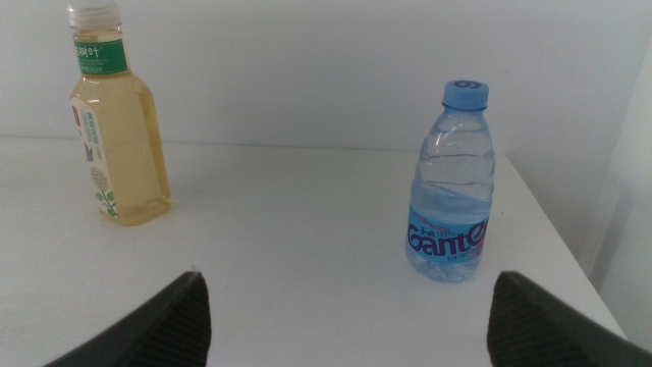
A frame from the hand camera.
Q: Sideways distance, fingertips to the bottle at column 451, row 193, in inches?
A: Right by 3.6 in.
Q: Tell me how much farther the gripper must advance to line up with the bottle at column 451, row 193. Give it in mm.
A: 231 mm.
